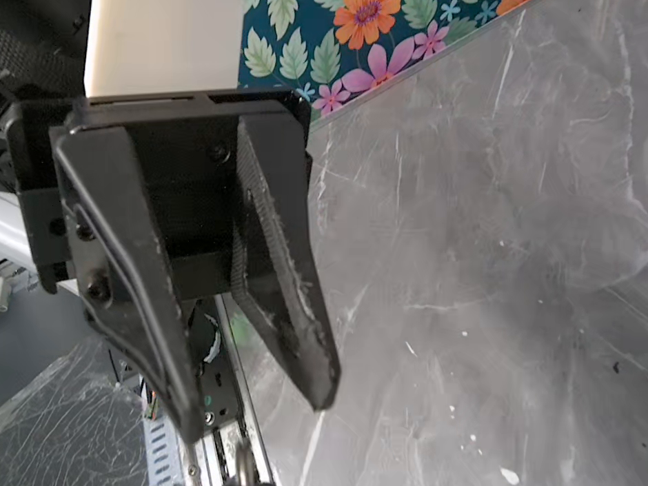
Q: Say the depth of the point at (84, 160). Measure in m.
A: 0.113
Q: Say the depth of the point at (629, 100). Measure in m.
A: 0.575
Q: Say the depth of the point at (589, 103). Measure in m.
A: 0.587
